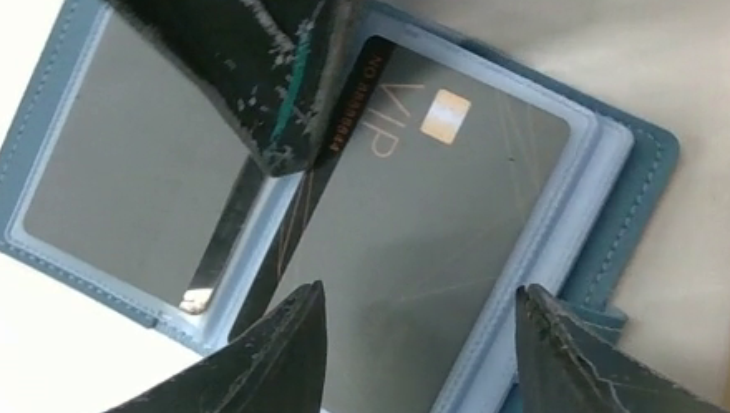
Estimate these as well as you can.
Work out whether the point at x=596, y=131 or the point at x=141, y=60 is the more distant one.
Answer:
the point at x=141, y=60
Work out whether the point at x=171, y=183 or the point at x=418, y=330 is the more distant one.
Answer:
the point at x=171, y=183
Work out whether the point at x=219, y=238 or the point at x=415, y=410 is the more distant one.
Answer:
the point at x=219, y=238
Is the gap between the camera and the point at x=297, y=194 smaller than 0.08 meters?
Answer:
no
